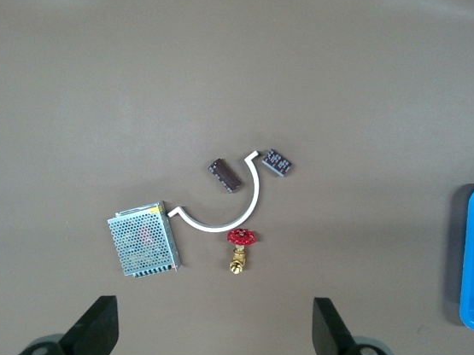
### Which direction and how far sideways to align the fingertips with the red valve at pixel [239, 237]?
Close to 16 millimeters to the right.

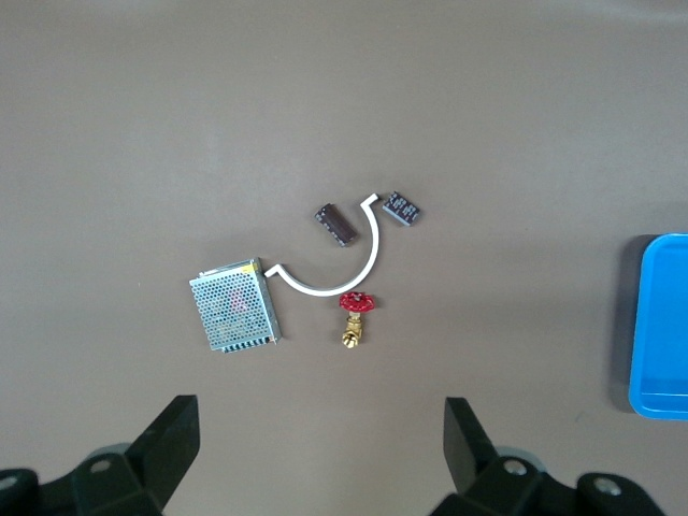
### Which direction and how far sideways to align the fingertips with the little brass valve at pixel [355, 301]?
Close to 21 millimeters to the right.

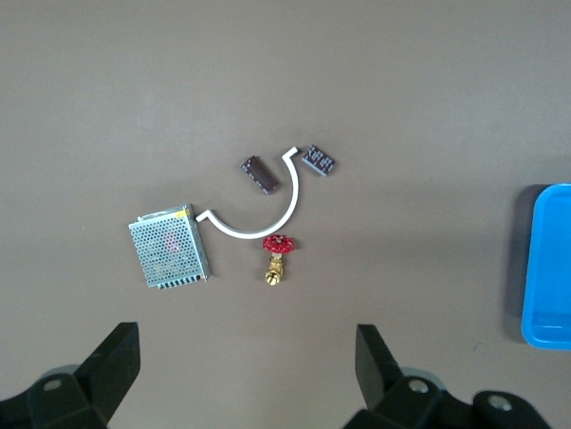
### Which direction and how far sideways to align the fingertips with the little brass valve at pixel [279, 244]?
Close to 23 millimeters to the right.

